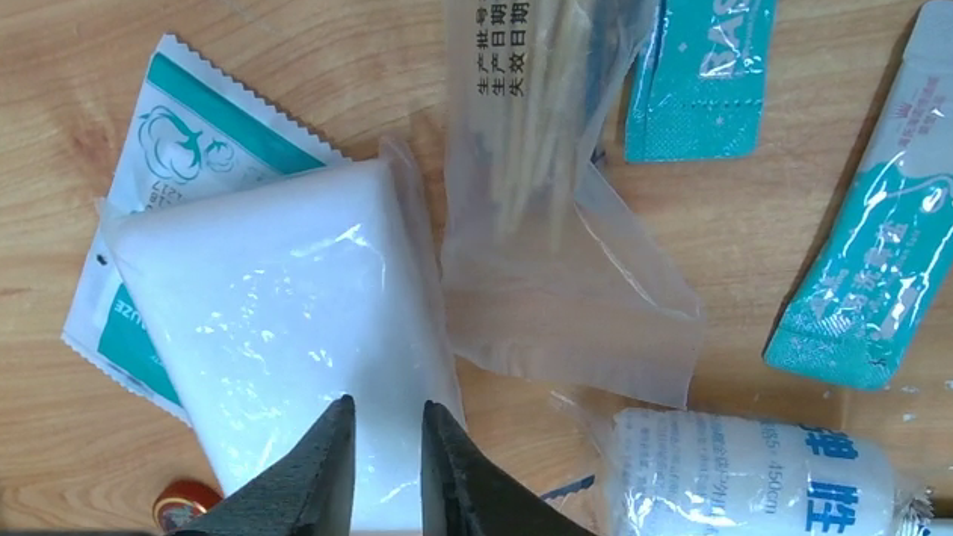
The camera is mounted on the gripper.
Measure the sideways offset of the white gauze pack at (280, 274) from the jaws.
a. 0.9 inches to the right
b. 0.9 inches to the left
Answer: b.
